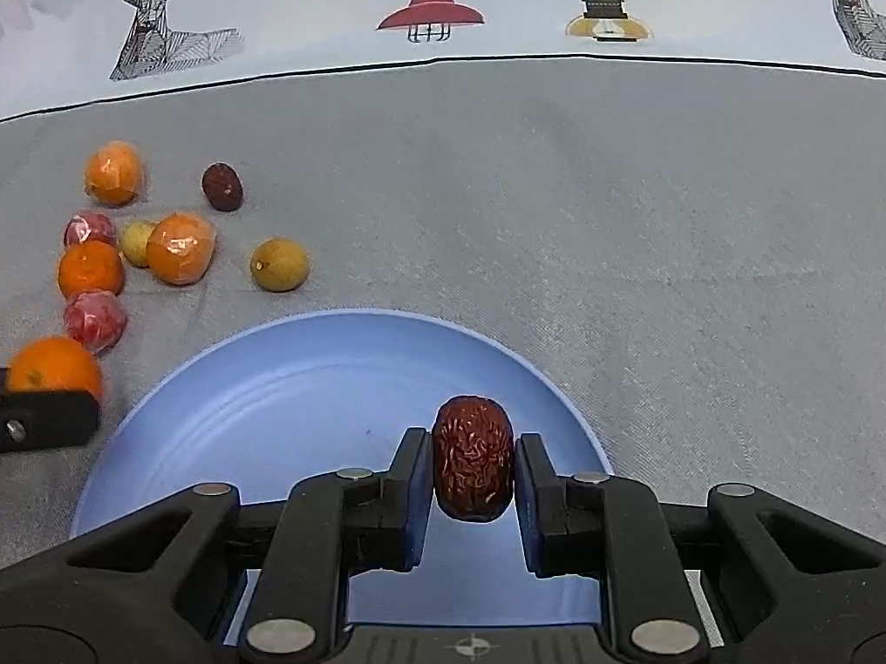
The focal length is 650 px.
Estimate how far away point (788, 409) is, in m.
0.250
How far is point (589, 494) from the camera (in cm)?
9.9
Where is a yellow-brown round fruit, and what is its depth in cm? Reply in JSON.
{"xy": [133, 235], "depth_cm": 32.2}
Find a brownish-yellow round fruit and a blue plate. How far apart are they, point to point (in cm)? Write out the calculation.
Brownish-yellow round fruit: pixel (279, 263), depth ≈ 30.2 cm
Blue plate: pixel (289, 401), depth ≈ 26.1 cm
Offset across the image ≈ 6.1 cm
Depth offset = 30.2 - 26.1 = 4.1 cm
Distance = √(offset across the image² + depth offset²) = √(6.1² + 4.1²) = 7.3 cm
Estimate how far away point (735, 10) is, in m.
0.471
